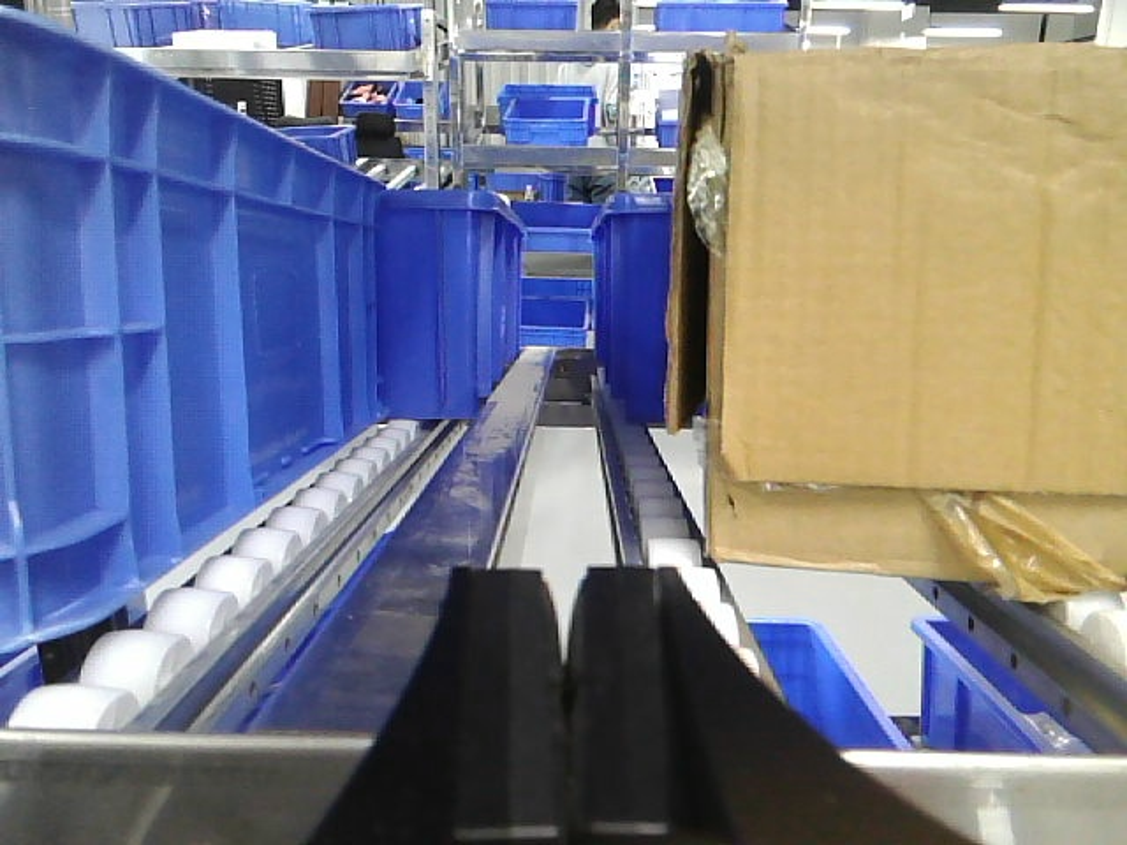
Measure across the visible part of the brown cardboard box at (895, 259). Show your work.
Physical span ≈ 20.2 cm
Edges: (894, 574), (897, 49)
Span in the image = √((897 - 894)² + (574 - 49)²) = 525 px
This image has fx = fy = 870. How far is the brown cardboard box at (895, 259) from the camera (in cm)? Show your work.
Distance from the camera = focal length · physical span / span in the image = 870 · 20.2 / 525 = 33.5 cm
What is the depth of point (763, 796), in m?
0.066
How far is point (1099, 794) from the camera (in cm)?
21.2
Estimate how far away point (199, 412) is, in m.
0.347
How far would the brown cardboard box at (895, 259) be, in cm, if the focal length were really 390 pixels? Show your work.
Distance from the camera = focal length · physical span / span in the image = 390 · 20.2 / 525 = 15.0 cm
